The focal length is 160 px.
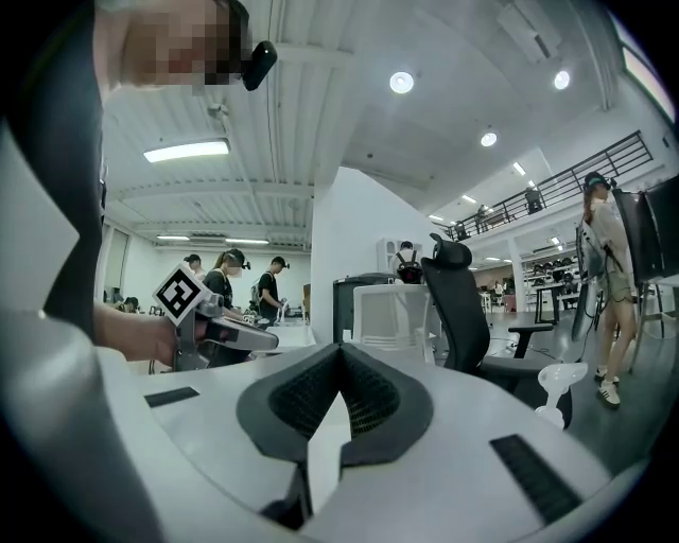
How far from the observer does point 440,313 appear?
56.9 cm

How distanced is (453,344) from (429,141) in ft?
18.495

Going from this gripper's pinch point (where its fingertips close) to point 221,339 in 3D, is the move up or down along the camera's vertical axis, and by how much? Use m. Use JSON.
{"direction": "down", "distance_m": 0.055}

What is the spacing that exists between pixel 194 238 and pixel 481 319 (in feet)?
19.701

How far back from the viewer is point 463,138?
3.286 m

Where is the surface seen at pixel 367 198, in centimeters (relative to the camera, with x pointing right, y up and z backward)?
(58.8, 145.2, -324.2)

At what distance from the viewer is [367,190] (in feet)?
10.833

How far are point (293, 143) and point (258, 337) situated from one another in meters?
2.219

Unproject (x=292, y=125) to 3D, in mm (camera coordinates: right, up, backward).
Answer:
(-525, 1562, -1398)

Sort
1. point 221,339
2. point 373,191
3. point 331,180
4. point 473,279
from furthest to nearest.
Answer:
point 373,191
point 331,180
point 473,279
point 221,339

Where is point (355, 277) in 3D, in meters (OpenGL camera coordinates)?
(0.152, -0.097, -1.516)

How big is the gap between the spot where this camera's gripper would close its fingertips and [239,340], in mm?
176

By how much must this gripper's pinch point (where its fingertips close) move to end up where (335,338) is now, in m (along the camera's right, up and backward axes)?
(-0.039, -0.750, -1.601)

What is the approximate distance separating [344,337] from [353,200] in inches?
107.69

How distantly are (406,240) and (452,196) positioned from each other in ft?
13.165

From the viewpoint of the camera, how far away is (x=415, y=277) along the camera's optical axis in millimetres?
1865

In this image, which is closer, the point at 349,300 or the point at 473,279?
the point at 473,279

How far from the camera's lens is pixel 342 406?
0.452 metres

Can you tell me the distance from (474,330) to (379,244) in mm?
2571

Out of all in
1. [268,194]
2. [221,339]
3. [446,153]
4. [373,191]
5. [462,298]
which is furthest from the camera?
[446,153]

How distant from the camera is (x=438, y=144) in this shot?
12.358 ft

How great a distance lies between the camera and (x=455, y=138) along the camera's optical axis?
3.380 m

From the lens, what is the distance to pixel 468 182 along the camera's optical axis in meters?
4.430

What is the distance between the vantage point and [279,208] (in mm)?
3182

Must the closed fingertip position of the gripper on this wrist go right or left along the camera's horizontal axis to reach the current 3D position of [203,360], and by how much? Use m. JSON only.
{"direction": "left", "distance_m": 0.194}

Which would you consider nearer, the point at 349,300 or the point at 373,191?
the point at 349,300

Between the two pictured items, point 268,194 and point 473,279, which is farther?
point 268,194
